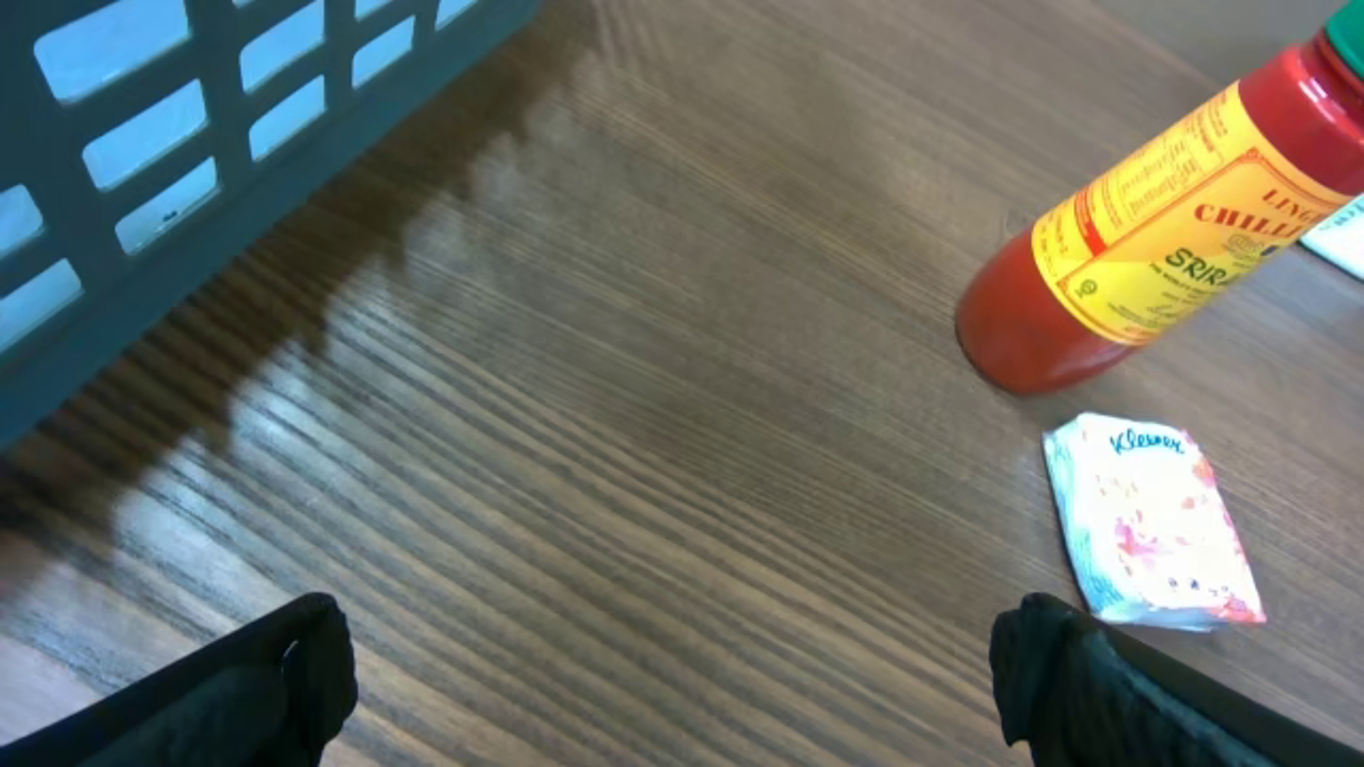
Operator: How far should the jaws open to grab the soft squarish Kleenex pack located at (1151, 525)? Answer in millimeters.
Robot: Something like 60 mm.
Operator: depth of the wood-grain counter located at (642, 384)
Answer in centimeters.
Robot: Somewhere near 22.9 cm.
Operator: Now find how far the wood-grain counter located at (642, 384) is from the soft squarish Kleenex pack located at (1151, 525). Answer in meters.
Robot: About 0.184 m.
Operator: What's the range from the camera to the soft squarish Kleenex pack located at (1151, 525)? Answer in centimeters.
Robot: 24.0 cm from the camera.
